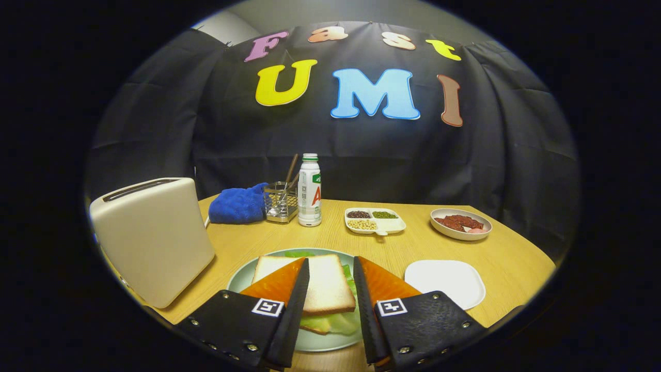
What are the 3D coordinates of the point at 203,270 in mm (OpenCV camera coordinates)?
(-232, 157, 196)

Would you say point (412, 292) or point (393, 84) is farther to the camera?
point (393, 84)

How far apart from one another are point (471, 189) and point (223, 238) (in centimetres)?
96.8

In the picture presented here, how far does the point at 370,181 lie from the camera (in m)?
0.647

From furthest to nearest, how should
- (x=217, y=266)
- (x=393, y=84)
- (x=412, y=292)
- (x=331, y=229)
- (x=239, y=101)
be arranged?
(x=239, y=101), (x=393, y=84), (x=331, y=229), (x=217, y=266), (x=412, y=292)

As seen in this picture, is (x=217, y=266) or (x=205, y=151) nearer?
(x=217, y=266)

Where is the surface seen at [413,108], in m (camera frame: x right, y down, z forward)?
(0.310, -0.387, 0.543)

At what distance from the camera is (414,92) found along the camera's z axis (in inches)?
20.73

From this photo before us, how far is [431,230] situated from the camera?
0.414 metres

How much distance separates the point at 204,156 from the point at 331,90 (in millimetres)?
784

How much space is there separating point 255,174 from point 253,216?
0.374 metres

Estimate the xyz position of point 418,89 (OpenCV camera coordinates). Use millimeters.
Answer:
(348, -500, 521)

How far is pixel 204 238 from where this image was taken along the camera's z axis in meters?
0.201

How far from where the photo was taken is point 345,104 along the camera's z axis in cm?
58.5

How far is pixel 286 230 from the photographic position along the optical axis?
1.318 ft

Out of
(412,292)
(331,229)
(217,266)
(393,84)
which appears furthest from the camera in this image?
(393,84)

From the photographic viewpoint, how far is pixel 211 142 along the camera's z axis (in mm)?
705

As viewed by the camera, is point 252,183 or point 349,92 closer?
point 349,92

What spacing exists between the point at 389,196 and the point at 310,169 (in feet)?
1.279

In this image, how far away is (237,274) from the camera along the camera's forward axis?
19.1cm

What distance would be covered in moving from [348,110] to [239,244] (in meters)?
0.628

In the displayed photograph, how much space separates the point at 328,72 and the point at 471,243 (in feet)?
2.911

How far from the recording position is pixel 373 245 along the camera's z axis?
0.350m
